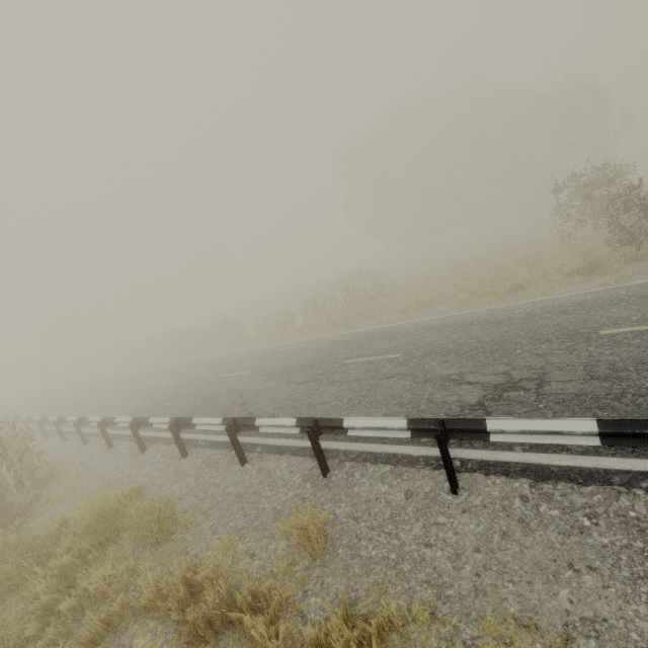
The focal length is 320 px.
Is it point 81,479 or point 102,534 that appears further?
point 81,479

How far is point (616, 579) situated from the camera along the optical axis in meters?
2.72

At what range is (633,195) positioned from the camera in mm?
11086

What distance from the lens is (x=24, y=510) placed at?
731 cm

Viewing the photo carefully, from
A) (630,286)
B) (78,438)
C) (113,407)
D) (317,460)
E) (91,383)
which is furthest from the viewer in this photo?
(91,383)

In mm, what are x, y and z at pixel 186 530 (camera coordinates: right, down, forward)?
(-2159, 3242, 5098)

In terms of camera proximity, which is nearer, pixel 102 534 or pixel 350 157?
pixel 102 534

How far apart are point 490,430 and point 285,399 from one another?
216 inches

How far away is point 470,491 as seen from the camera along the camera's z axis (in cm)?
403

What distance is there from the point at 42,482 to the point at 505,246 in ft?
87.0

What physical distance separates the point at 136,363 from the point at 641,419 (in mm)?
31154

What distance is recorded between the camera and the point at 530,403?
496 cm

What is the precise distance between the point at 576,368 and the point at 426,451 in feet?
9.78

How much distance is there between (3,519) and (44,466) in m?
1.93

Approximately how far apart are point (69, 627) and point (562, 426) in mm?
6444

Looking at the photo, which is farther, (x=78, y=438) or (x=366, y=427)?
(x=78, y=438)

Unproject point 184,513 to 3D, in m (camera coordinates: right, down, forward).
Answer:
(-2.37, 3.23, 5.52)

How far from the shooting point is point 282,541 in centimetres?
426

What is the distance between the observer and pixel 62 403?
63.4 feet

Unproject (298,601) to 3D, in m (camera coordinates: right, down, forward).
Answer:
(-0.26, 2.81, 3.28)

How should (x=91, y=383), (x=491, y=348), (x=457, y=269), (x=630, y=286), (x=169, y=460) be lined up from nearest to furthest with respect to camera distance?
(x=491, y=348)
(x=169, y=460)
(x=630, y=286)
(x=457, y=269)
(x=91, y=383)

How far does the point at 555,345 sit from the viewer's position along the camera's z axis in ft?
20.8
